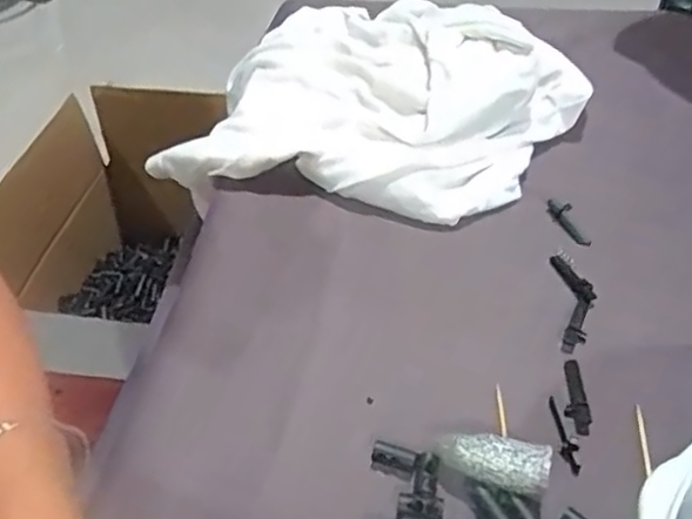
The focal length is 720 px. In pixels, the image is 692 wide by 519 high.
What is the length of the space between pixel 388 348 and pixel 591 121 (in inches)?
9.23

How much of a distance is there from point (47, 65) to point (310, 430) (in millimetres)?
1634

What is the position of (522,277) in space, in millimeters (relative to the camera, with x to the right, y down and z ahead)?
(93, 10, 376)

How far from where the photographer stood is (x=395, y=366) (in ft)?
1.125

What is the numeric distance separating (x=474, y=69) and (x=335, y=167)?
11.0 centimetres

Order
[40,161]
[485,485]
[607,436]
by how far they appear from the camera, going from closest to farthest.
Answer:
[485,485] < [607,436] < [40,161]

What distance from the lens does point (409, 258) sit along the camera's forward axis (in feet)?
1.279

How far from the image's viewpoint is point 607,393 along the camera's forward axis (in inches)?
12.79

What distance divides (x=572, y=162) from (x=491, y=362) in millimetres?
166

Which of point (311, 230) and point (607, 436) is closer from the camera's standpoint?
point (607, 436)

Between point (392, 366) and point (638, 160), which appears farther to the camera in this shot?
point (638, 160)

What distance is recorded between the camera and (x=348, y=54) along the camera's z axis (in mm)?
470

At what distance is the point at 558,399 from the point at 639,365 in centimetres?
4.9

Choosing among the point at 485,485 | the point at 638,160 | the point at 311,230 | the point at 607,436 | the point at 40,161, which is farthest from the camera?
the point at 40,161

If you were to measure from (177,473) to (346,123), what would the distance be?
239mm

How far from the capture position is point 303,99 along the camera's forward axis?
0.460 meters

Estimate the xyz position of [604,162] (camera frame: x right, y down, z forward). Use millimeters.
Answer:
(161, -60, 445)

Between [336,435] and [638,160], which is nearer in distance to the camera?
[336,435]

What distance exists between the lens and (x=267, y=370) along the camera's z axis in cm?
34.3

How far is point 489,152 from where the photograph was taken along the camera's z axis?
0.425 metres

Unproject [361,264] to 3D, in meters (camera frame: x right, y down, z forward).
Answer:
(0.008, 0.003, 0.387)

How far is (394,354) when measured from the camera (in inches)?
13.70

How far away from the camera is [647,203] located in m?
0.420
